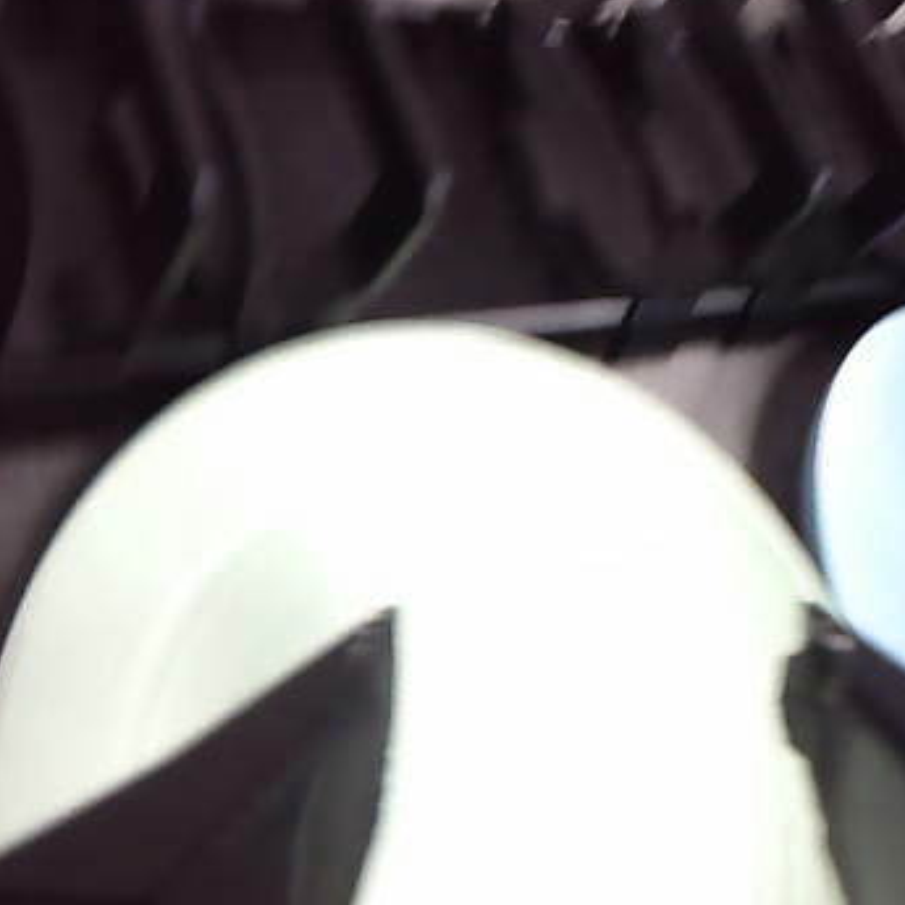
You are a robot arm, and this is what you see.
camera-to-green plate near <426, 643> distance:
11 inches
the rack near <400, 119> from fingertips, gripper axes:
left 2 inches, up 2 inches, forward 5 inches
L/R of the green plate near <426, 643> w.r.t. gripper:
left
